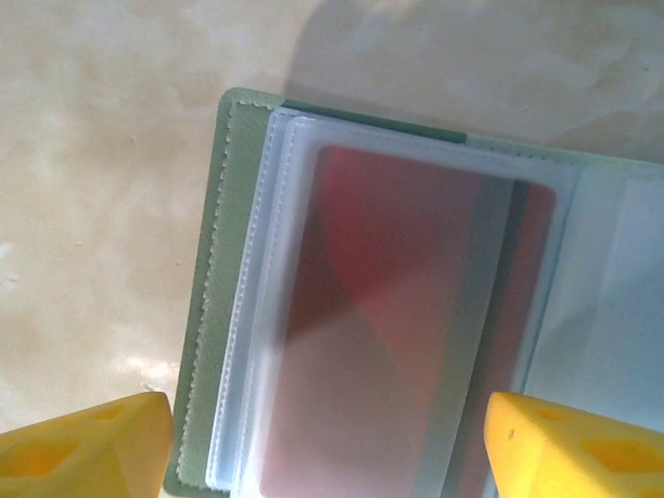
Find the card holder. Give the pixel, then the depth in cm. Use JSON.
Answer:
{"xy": [212, 314], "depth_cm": 10.9}

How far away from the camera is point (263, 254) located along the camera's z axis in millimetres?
102

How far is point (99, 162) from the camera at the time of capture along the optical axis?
11.3 centimetres

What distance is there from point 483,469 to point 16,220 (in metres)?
0.139

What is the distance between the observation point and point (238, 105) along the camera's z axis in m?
0.103

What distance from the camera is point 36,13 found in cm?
11.0

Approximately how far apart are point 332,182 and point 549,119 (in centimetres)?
5.4

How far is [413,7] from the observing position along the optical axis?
0.101 m

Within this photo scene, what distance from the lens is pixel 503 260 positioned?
9.5cm

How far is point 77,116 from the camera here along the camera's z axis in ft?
0.367

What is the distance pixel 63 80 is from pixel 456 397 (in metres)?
0.128

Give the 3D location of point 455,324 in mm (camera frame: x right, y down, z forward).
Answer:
(28, 17, 96)

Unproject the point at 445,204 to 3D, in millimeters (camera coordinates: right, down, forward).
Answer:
(25, -10, 93)

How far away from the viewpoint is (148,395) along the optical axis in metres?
0.086

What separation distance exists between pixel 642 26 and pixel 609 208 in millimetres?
42
